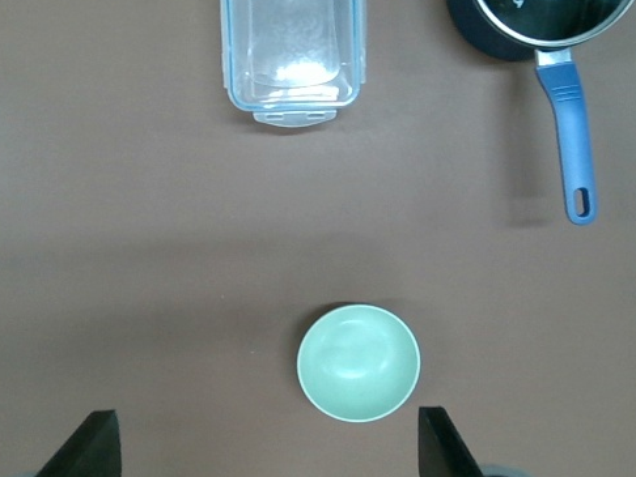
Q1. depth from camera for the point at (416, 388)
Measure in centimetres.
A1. About 62.7 cm.

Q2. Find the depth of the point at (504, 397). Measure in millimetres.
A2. 633 mm or so.

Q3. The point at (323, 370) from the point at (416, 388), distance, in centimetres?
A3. My estimate is 11.9 cm.

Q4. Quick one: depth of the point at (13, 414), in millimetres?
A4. Its depth is about 603 mm.

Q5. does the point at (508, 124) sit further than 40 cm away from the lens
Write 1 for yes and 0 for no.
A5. 1

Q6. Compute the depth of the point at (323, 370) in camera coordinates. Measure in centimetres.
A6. I'd estimate 60.9 cm.

